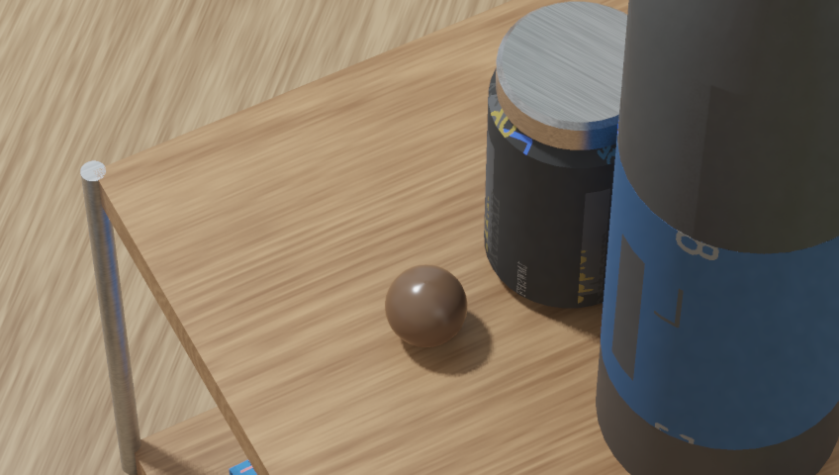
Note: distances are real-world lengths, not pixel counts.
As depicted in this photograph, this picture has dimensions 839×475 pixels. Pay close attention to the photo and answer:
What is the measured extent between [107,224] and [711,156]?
33.8 centimetres

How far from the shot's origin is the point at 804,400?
1094 millimetres

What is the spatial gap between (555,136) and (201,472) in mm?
331

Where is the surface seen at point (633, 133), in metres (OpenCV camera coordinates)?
(0.066, -0.032, 1.010)

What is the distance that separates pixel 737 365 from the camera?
3.498 ft

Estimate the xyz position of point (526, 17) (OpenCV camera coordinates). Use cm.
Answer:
(3.7, -7.6, 112.7)

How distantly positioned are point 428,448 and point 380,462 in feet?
0.059

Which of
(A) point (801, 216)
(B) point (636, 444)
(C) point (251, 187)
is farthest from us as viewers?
(C) point (251, 187)

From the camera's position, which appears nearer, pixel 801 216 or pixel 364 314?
pixel 801 216

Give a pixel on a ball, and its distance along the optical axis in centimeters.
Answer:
[425, 306], 115.8 centimeters

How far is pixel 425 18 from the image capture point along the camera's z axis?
1540 millimetres

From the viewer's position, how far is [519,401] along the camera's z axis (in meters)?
1.167

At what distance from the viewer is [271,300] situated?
1.192 metres

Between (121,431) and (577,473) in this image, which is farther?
(121,431)

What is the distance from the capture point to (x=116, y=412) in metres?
1.357

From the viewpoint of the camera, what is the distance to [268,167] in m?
1.227

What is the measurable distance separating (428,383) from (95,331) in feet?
0.996

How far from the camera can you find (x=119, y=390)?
4.399ft
